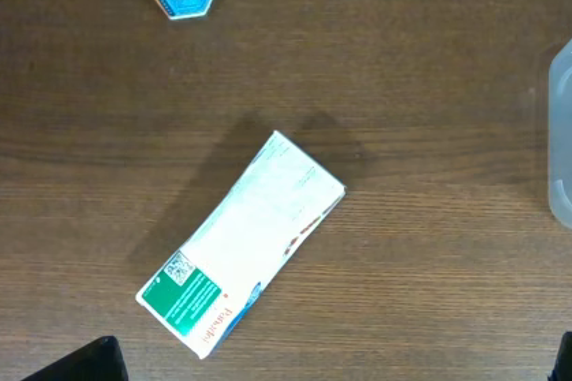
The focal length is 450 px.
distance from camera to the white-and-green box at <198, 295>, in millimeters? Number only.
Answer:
231
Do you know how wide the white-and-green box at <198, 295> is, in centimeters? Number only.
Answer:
4.6
